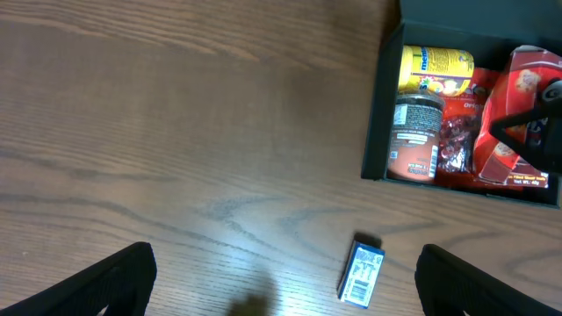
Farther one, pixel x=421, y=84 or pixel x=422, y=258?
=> My answer is pixel x=421, y=84.
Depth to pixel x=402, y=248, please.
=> The depth is 15.1 in.
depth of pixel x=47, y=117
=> Close to 15.7 in.
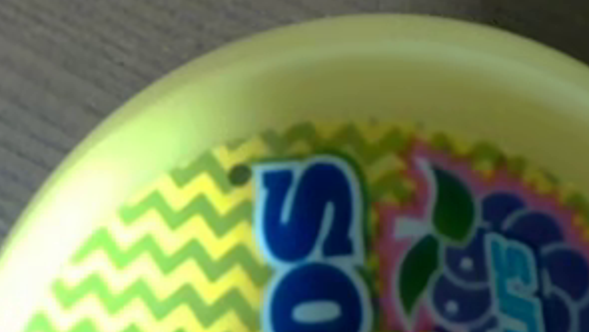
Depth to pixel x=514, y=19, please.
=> The depth is 5.1 in.
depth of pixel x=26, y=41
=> Close to 5.6 in.
